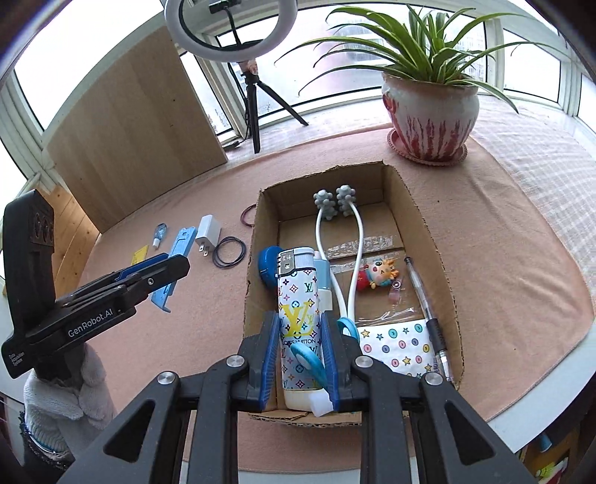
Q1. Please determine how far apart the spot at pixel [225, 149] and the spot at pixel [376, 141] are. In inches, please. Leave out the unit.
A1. 15.2

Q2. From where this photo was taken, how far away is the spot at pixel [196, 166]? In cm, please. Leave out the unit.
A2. 50.7

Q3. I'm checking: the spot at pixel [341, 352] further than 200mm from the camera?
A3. no

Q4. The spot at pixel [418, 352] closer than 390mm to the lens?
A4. yes

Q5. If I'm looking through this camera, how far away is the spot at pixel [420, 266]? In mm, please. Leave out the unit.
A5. 207

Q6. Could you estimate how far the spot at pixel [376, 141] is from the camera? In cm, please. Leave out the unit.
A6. 38.9

